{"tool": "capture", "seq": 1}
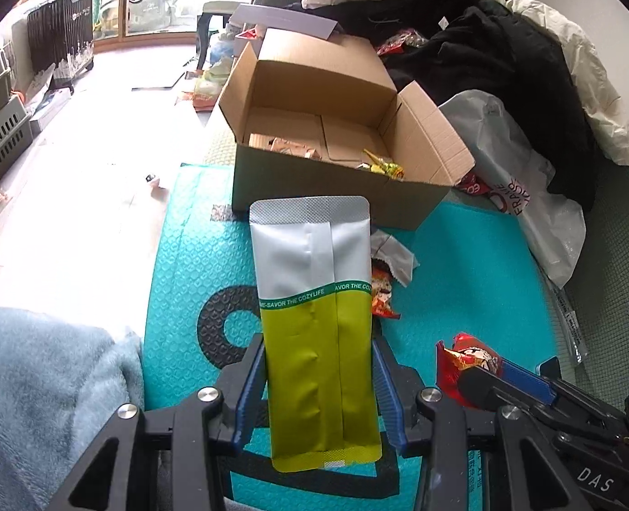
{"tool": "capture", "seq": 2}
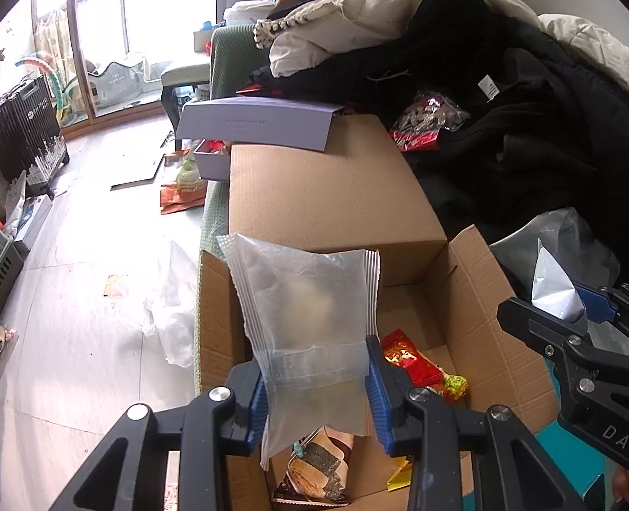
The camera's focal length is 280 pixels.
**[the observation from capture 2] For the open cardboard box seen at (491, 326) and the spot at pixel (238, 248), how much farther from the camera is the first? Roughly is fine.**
125 millimetres

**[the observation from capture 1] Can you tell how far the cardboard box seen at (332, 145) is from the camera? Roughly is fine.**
389 millimetres

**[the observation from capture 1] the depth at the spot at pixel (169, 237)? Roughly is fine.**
254 millimetres

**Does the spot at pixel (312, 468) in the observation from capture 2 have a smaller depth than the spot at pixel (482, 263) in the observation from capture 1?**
Yes

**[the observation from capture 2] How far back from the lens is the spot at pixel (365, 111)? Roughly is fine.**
439 millimetres

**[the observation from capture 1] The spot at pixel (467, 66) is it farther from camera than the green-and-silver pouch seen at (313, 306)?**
Yes

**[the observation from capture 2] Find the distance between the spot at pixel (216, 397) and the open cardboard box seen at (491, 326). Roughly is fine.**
254 millimetres

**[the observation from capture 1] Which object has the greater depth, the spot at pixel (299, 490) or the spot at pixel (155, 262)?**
The spot at pixel (155, 262)

